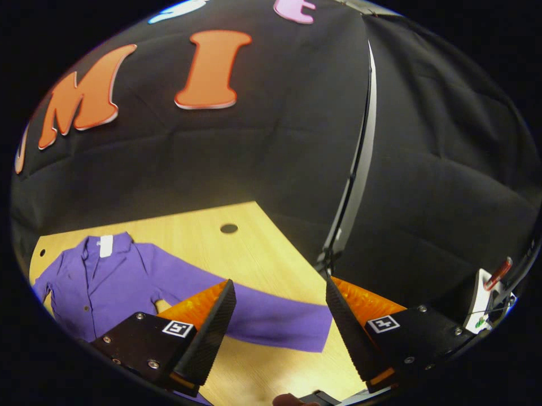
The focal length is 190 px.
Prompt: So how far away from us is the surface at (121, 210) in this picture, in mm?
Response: Approximately 450 mm

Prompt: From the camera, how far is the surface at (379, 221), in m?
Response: Approximately 0.632 m

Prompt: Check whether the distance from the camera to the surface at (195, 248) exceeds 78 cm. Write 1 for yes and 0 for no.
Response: 0

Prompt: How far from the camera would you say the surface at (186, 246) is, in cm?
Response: Approximately 43.3 cm

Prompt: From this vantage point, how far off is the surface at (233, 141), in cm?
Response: Approximately 47.9 cm

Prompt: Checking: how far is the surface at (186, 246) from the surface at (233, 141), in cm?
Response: Approximately 35.4 cm

